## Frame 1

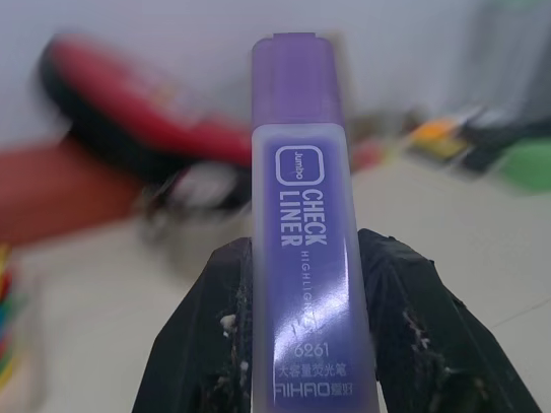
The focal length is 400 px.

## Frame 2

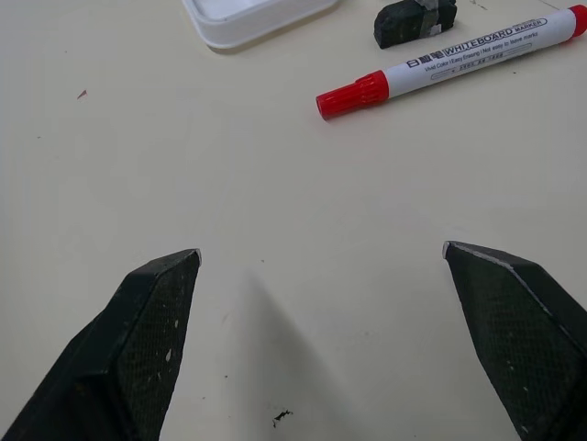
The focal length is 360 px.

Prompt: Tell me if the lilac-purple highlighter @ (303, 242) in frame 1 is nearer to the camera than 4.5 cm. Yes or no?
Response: No

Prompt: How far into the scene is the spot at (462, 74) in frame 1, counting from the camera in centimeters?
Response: 84.1 cm

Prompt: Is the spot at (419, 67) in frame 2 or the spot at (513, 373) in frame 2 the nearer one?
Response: The spot at (513, 373) in frame 2

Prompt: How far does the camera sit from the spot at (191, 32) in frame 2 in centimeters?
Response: 20.7 cm

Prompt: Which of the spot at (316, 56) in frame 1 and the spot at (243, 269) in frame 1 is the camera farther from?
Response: The spot at (316, 56) in frame 1

